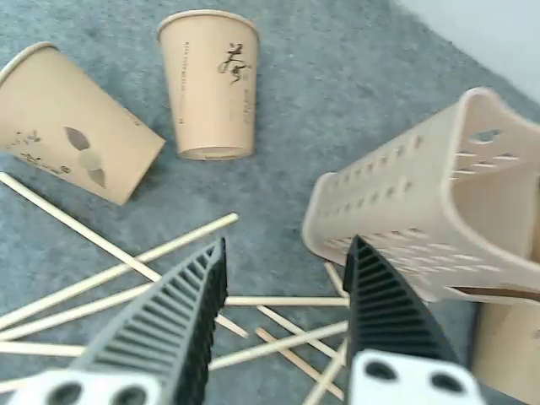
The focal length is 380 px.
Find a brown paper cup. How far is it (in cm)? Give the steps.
Position in the image: (62, 126)
Endpoints: (37, 166), (102, 90)
Size in pixels = √((102 − 37)² + (166 − 90)²) = 100 px
Actual size ≈ 6.0 cm
Distance = focal length × actual size ÷ size in pixels = 380 × 6.0 ÷ 100 = 22.8 cm
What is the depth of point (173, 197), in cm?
28.3
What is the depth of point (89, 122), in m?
0.222
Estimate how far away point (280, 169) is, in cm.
31.2
